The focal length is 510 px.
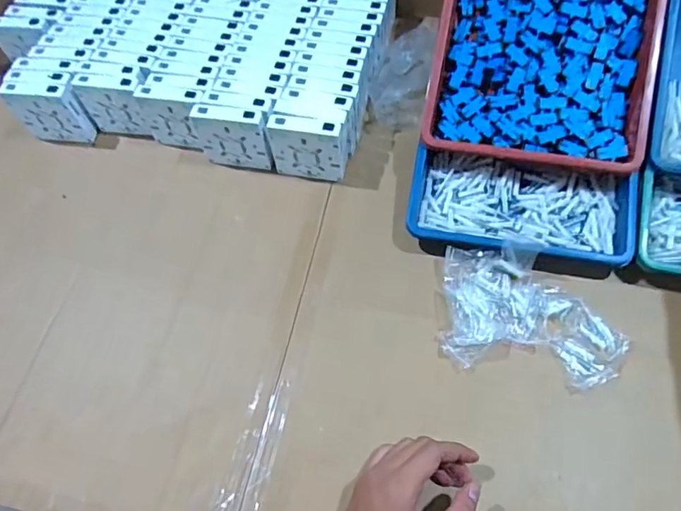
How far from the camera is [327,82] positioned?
601mm

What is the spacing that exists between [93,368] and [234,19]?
0.460m

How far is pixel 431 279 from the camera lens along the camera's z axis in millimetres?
564

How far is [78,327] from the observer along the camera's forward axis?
1.915 feet

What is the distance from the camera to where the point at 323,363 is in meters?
0.530

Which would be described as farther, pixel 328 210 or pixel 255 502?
pixel 328 210

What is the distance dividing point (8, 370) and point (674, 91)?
0.789 metres

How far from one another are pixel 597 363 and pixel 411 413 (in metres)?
0.189

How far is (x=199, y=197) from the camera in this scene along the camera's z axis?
0.659 m

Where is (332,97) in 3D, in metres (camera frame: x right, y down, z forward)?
(-0.009, -0.182, 0.588)

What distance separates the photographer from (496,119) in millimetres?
574

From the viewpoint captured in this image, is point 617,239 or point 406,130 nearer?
point 617,239

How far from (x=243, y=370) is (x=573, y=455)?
332 mm

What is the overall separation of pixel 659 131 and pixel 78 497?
2.282 feet

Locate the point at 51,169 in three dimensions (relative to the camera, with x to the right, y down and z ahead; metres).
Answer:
(-0.386, -0.116, 0.681)

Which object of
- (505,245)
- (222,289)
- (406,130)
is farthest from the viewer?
(406,130)

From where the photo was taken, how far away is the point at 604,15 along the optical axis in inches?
22.17

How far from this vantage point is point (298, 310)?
561 mm

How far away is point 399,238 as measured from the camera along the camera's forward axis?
1.953ft

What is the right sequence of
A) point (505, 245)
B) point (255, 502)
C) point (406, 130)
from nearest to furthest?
1. point (255, 502)
2. point (505, 245)
3. point (406, 130)

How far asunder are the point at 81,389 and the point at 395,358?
1.119 feet

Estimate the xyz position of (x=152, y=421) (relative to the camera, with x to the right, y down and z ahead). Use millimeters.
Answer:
(-196, 173, 533)

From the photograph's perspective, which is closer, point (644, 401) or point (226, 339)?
point (644, 401)
